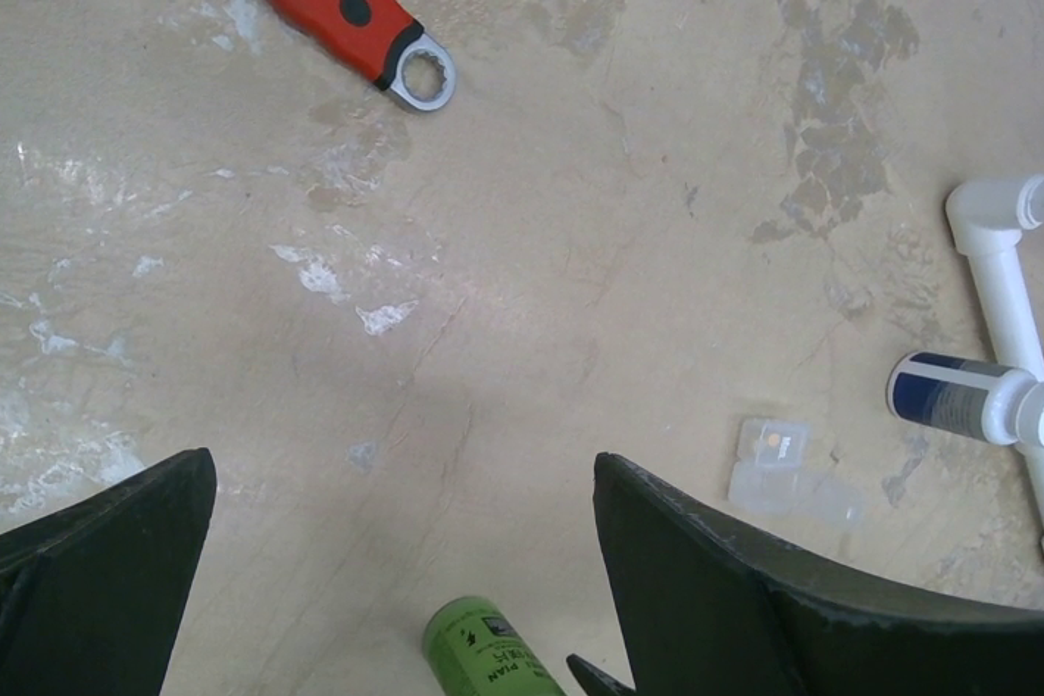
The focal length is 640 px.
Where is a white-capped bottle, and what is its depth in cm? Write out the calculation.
Position in the image: (977, 398)
Endpoints: (964, 434), (979, 361)
Size in pixels = sqrt((979 - 964)^2 + (434 - 361)^2) = 75 px
Physical size: about 4.9 cm
Depth = focal length * physical size / size in pixels = 640 * 4.9 / 75 = 41.8 cm
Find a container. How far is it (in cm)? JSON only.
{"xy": [491, 673], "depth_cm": 30.4}
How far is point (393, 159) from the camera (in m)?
0.297
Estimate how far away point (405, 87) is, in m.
0.283
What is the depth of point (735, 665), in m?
0.080
